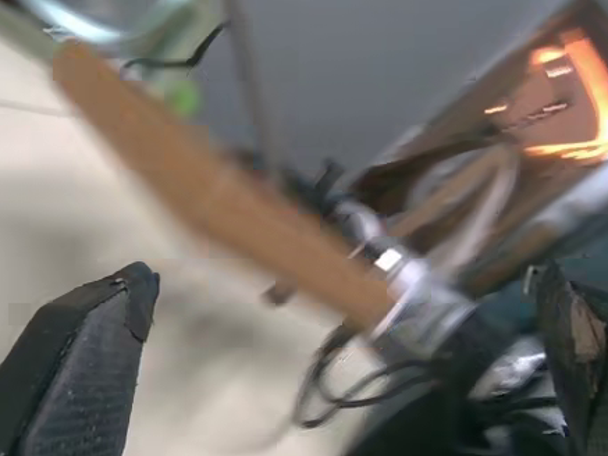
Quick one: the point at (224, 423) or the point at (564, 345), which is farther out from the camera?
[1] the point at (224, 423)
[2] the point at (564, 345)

1

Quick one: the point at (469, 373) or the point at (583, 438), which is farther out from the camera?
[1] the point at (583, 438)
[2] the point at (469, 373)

2

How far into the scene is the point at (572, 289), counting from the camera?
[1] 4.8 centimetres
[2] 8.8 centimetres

2

